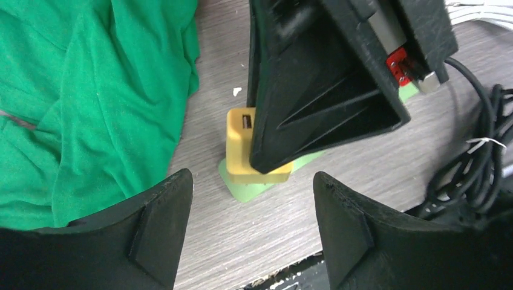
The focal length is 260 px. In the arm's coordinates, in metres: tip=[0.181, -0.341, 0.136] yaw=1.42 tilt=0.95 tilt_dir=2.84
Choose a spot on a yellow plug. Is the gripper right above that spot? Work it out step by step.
Yellow plug: pixel (242, 174)
Going straight down, the gripper lands at: (229, 171)
Offset right in the image ≈ -0.004 m
Offset up in the image ≈ 0.001 m
Image right, in the arm's axes = (cos(yaw), sin(yaw)) = (cos(1.42), sin(1.42)) = (0.150, 0.989)
Image up, in the arm's axes = (-sin(yaw), cos(yaw)) = (-0.989, 0.150)
Move = offset right · image right + offset up · image up = -0.004 · (0.150, 0.989) + 0.001 · (-0.989, 0.150) = (-0.002, -0.004) m
New position = tip + move = (0.181, -0.341) + (-0.002, -0.004) = (0.179, -0.345) m
Distance to move = √((-0.002)² + (-0.004)²) = 0.004 m
Lined up (within 0.02 m)? 0.004 < 0.02, so yes
